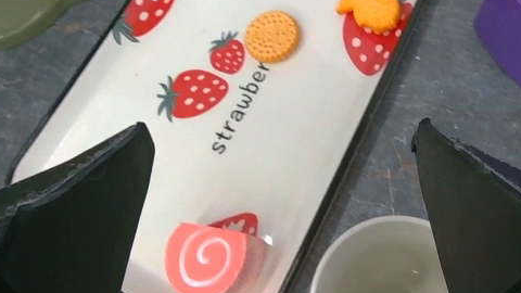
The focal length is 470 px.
> With the gripper fingers opening to 0.031 m, is the round cookie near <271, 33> too wide to fit between them?
a. Yes
b. No
a. Yes
> Should the strawberry tray near <256, 125> go down or up in the frame in order to reach the round cookie?
a. up
b. down
a. up
> Pretend the robot grabs the round cookie and brings it to the orange pastry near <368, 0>. Does the gripper carry it left or right in the frame?
a. right
b. left
a. right
